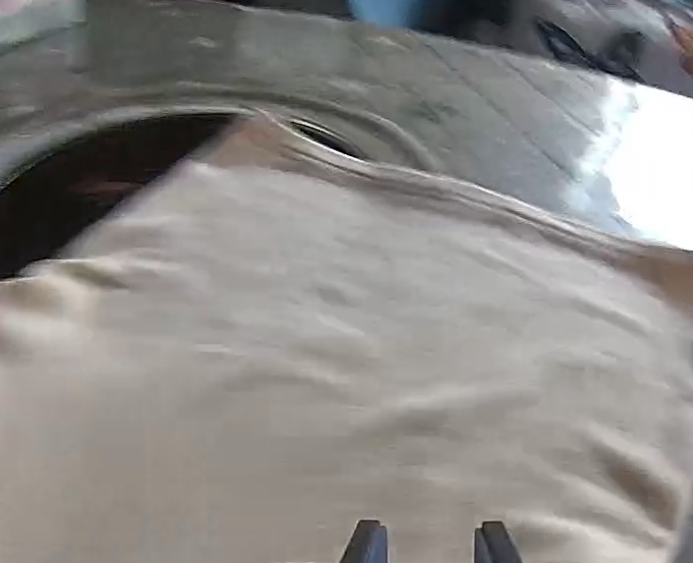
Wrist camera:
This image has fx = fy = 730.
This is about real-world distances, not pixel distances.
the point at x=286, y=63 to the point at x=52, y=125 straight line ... 185 mm.
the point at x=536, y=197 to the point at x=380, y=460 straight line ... 208 mm.
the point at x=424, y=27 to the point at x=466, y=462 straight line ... 1527 mm.
